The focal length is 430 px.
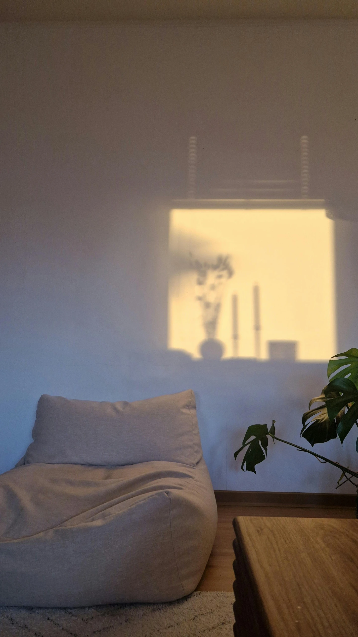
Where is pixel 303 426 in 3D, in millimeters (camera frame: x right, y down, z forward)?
(558, 480, 1901)

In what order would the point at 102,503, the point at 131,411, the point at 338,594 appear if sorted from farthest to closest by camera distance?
1. the point at 131,411
2. the point at 102,503
3. the point at 338,594

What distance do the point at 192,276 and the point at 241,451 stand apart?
1.10 metres

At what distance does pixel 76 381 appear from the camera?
2.66 meters

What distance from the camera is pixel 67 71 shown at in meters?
2.80

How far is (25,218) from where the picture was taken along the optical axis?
2.76 m

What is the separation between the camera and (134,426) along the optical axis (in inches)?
90.5

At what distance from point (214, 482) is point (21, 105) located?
8.93 ft

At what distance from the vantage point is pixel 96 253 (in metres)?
2.70

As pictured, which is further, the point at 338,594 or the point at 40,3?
the point at 40,3

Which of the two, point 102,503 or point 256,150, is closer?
point 102,503

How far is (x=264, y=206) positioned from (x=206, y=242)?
43 centimetres

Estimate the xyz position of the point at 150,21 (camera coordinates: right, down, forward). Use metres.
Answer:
(-0.19, -1.92, 2.77)

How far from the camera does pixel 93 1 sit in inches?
104

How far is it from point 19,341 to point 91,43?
200 centimetres

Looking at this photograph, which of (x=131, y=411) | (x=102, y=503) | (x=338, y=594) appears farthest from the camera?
(x=131, y=411)

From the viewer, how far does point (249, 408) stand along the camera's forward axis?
2605 millimetres

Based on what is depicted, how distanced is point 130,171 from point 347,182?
4.50 ft

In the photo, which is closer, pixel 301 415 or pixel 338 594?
pixel 338 594

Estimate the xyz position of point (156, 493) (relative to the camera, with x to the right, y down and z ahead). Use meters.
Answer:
(-0.08, 0.64, 1.55)

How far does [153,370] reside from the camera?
2635mm

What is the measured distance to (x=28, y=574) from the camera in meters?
1.42

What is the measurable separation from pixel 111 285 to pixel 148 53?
1531 millimetres
